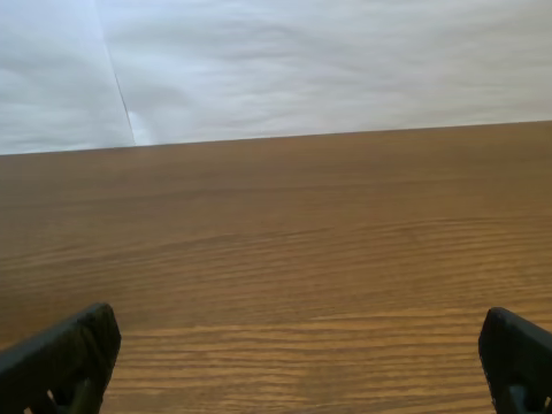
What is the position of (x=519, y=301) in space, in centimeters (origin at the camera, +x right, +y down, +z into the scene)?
(20.5, 8.0, 30.4)

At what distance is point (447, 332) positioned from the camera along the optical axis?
0.935 ft

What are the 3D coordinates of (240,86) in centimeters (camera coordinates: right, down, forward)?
(-5.4, -18.7, 59.2)

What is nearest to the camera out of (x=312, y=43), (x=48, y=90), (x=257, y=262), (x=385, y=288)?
(x=385, y=288)

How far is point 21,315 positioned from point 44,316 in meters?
0.02

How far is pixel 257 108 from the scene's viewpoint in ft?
2.00

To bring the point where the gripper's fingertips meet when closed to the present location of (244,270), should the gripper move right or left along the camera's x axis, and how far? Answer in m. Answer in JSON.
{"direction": "left", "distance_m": 0.036}

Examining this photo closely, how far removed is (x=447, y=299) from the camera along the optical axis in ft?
1.03

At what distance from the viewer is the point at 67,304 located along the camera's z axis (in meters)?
0.35

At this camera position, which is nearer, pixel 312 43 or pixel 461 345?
pixel 461 345

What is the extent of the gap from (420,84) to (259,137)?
275 mm

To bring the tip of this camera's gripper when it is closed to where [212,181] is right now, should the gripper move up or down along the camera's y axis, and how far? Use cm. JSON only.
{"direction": "up", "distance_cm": 6.7}

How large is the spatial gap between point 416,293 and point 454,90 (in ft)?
1.37

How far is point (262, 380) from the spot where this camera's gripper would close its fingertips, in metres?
0.19

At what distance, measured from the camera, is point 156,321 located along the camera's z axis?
32.0 centimetres

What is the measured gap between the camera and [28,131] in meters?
0.63

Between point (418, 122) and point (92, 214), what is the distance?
514 mm

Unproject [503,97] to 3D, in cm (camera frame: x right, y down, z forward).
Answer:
(37.7, -18.2, 60.3)

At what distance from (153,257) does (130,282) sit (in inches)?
1.49

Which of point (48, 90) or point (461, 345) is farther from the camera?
point (48, 90)

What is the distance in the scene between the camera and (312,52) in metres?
0.56

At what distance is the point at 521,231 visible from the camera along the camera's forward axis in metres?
0.38

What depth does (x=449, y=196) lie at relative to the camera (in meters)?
0.45

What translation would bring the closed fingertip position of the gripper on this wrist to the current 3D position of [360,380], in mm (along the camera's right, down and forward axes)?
(54, 90, 161)

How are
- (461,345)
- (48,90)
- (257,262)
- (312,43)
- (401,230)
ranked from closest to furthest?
(461,345), (257,262), (401,230), (312,43), (48,90)

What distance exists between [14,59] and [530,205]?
2.370 ft

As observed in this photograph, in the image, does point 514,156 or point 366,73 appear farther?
point 366,73
